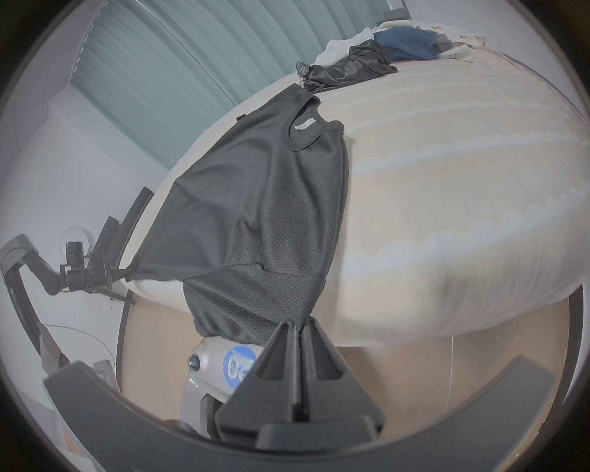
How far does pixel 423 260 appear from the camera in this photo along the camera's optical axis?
0.247 ft

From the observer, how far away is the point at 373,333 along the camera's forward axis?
0.088m

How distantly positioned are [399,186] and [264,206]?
0.371 feet

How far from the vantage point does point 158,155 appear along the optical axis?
5.765ft

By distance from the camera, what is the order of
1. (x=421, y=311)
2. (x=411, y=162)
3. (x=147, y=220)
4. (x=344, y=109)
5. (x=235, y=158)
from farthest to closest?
(x=147, y=220)
(x=235, y=158)
(x=344, y=109)
(x=411, y=162)
(x=421, y=311)

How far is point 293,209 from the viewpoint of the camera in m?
0.129

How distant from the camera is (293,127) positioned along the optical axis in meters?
0.207

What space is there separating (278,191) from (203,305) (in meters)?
0.142

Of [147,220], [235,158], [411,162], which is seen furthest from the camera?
[147,220]

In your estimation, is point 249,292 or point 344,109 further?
point 344,109

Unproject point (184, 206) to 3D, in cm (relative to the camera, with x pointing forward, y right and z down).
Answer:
(29.4, -23.3, -6.2)

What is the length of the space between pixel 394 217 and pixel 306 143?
12.9 centimetres

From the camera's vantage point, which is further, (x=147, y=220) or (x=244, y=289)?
(x=147, y=220)

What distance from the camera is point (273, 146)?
202 mm

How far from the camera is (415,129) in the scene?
0.370 ft

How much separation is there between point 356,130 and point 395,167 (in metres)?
0.077

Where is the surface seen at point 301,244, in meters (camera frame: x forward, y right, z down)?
(0.112, 0.005, 0.006)

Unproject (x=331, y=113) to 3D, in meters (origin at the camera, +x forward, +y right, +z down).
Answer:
(0.199, 0.056, -0.183)

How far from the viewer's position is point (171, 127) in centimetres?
143.6

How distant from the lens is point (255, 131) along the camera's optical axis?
26.6cm

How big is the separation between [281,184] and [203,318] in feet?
0.545

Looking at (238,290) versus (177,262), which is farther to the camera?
(177,262)
